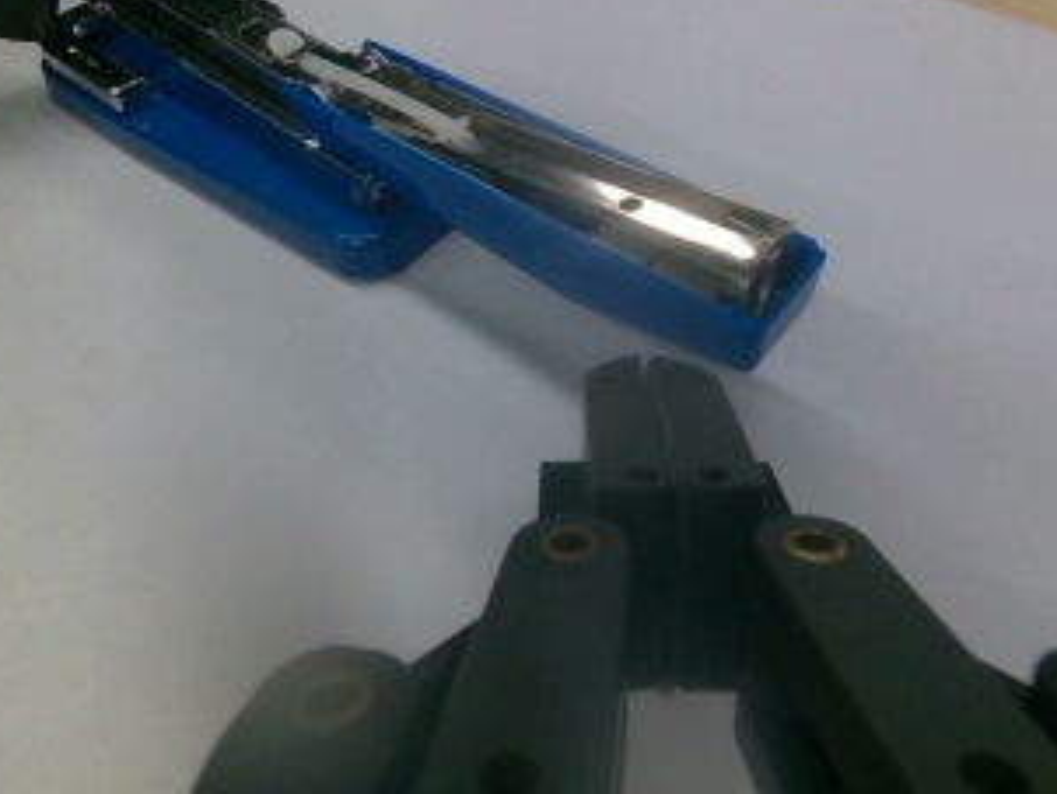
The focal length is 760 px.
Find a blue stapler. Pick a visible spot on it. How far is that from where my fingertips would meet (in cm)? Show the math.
Where the fingertips would meet: at (635, 431), depth ≈ 11.2 cm
Blue stapler: at (351, 148), depth ≈ 15.8 cm
Ahead = object depth - fingertip depth = 15.8 - 11.2 = 4.6 cm
Right of the fingertips ≈ -5.6 cm
Down from the fingertips ≈ -5.6 cm
Distance = √(ahead² + right² + down²) = √(4.6² + (-5.6)² + (-5.6)²) = 9.2 cm
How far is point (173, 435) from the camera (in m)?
0.143
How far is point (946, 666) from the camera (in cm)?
5.5
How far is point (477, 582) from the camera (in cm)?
12.7
